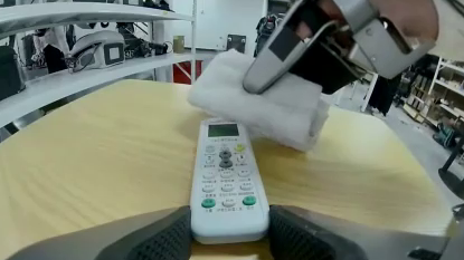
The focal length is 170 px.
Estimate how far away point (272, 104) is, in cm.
16.4
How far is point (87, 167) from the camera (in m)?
0.134
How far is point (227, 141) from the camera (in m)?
0.148
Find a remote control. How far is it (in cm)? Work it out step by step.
Position in the image: (226, 177)
Endpoints: (192, 182), (260, 178)
Size in the image = sqrt((260 - 192)^2 + (182 - 178)^2) = 68 px
True size ≈ 4.6 cm
Distance from the camera = focal length * true size / size in the image = 170 * 4.6 / 68 = 11.5 cm
